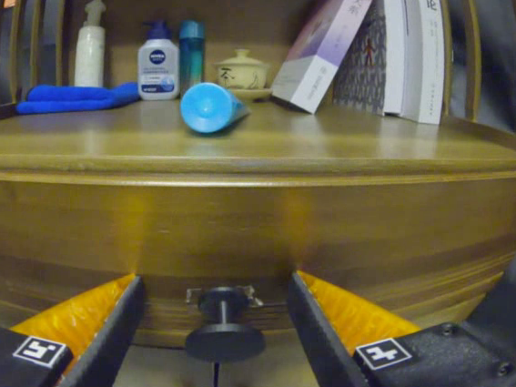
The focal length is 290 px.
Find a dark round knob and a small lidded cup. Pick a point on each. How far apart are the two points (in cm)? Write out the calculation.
Dark round knob: at (224, 329), depth ≈ 9.8 cm
Small lidded cup: at (241, 71), depth ≈ 36.5 cm
Gap in the image plane ≈ 21.5 cm
Depth gap = 36.5 - 9.8 = 26.7 cm
Distance = sqrt(gap in the image plane^2 + depth gap^2) = sqrt(21.5^2 + 26.7^2) = 34.3 cm
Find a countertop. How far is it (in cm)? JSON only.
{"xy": [216, 151], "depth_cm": 13.5}
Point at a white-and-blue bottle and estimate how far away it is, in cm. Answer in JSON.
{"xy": [158, 67], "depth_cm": 39.7}
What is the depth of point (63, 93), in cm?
31.1
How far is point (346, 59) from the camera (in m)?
0.395
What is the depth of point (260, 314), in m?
0.146
